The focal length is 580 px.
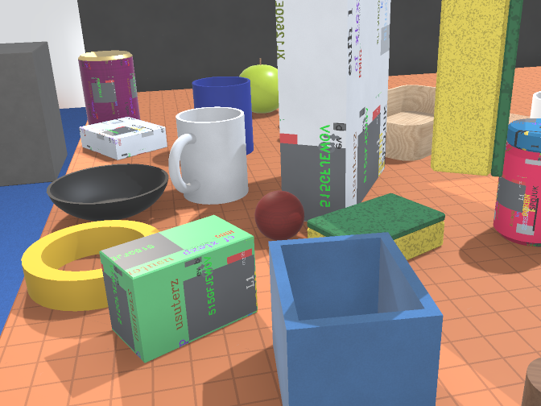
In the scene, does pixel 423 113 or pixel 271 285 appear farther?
pixel 423 113

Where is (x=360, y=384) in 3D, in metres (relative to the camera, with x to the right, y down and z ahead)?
(0.042, 0.085, 0.270)

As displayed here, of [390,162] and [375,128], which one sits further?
[390,162]

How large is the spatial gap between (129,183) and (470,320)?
378 mm

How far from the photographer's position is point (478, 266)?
44.6 centimetres

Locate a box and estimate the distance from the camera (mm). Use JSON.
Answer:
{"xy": [123, 138], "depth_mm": 731}

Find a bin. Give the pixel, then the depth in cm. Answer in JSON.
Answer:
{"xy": [357, 343], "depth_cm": 26.1}

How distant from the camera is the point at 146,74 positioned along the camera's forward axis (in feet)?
3.708

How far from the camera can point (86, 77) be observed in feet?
2.687

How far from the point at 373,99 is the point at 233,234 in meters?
0.261

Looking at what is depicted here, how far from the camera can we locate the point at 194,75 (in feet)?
3.765

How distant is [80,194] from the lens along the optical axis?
23.39 inches

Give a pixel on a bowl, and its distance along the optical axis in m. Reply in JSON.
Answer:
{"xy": [109, 189], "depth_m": 0.611}

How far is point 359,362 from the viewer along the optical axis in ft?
0.868

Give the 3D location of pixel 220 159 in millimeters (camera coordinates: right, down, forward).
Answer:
(-48, -43, 570)

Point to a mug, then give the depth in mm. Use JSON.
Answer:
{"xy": [210, 155], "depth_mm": 567}

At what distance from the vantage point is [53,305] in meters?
0.414

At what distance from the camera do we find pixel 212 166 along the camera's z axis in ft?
1.873

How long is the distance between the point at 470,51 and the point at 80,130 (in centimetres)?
60.6

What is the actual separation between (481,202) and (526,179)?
11.4 centimetres
